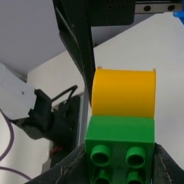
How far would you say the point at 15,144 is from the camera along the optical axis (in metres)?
0.84

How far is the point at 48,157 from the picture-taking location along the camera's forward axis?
697 millimetres

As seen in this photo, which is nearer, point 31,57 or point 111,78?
point 111,78

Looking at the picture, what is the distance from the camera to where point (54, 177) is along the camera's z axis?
3.75 inches

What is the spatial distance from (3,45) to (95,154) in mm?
822

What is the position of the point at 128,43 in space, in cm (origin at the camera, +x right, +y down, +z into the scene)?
(9.2, -12.0, 69.2)

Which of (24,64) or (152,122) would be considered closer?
(152,122)

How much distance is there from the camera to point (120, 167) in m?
0.13

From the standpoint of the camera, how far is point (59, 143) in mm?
662

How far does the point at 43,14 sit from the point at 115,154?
704 millimetres

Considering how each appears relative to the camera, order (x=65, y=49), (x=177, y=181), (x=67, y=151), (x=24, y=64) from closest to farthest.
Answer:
(x=177, y=181) < (x=67, y=151) < (x=65, y=49) < (x=24, y=64)

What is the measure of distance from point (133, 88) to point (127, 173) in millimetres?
42

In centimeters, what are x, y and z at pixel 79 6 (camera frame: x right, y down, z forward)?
(-0.7, -5.0, 16.9)

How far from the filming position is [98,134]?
0.12 meters

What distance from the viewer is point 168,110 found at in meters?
0.51

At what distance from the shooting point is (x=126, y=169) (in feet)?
0.42

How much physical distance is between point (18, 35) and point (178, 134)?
572 millimetres
